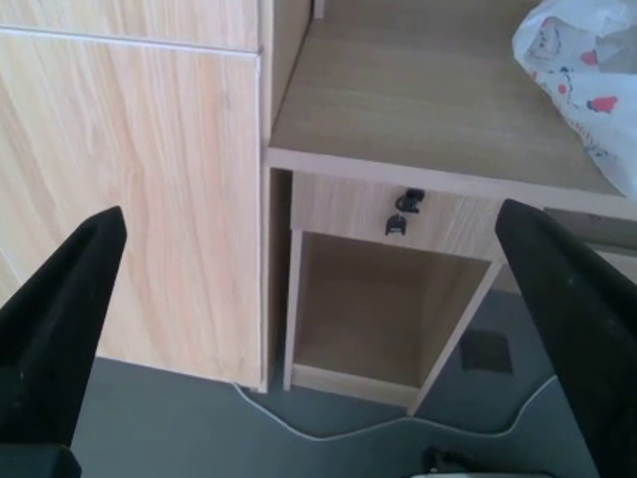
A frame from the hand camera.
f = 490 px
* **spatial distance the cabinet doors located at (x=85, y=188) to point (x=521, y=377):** 950mm
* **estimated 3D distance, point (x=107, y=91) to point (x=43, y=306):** 466mm
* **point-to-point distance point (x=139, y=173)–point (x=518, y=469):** 896mm
